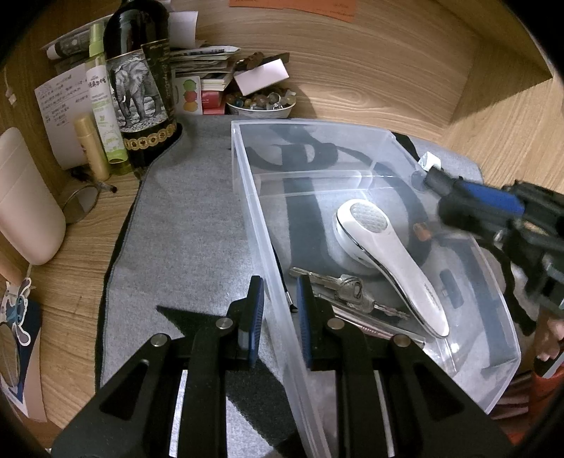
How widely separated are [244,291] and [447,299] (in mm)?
201

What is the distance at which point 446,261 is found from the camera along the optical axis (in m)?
0.196

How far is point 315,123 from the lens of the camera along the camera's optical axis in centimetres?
17.2

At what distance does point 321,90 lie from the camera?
0.339m

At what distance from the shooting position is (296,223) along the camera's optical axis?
0.655 feet

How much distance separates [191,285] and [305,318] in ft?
0.342

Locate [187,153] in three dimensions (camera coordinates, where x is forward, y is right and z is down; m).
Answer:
(0.233, -0.115, -0.090)

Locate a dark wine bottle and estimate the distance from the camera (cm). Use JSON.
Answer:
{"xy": [141, 84], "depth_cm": 13.6}

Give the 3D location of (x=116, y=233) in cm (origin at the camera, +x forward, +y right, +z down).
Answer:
(17.8, -17.3, 0.6)

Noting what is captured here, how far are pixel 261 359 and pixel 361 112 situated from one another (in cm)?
45.0

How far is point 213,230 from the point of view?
0.607 ft

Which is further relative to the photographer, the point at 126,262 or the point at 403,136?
the point at 403,136

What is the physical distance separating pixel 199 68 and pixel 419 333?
36.2 centimetres

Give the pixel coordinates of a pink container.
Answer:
(25,200)

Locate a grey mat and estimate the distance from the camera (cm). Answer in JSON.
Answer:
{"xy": [183, 228], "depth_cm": 18.2}

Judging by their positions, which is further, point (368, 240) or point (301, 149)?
point (301, 149)

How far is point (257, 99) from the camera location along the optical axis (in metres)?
0.267

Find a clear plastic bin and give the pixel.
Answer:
(272, 282)

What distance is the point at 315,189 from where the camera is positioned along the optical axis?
0.231 meters

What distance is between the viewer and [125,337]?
0.117 metres
